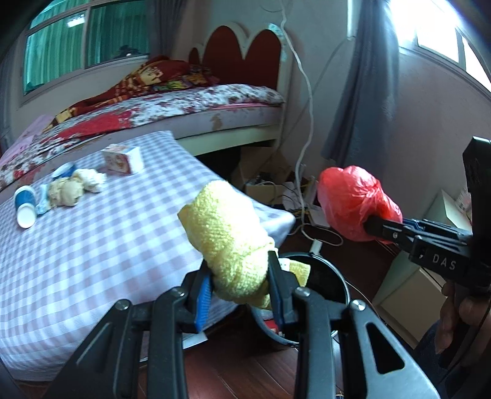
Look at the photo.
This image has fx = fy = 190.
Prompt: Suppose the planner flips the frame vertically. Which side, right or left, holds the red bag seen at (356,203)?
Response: right

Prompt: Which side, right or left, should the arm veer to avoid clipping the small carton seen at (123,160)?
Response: right

